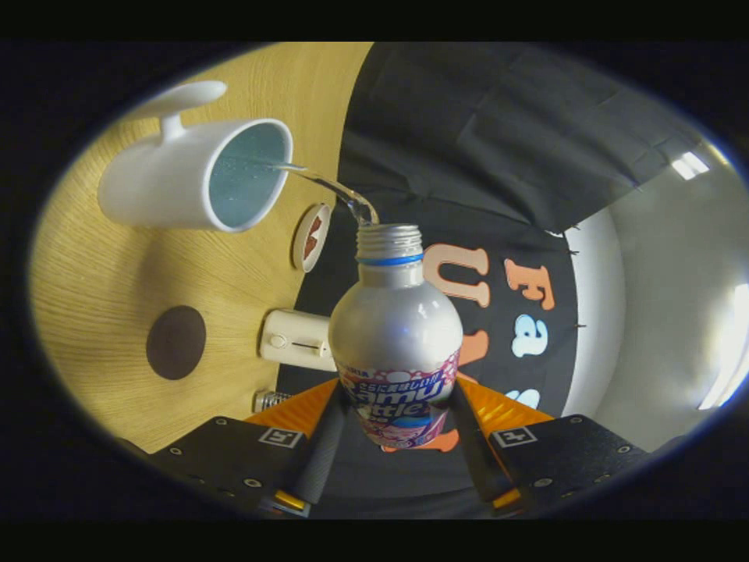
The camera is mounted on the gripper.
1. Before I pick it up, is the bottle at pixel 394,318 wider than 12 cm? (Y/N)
N.
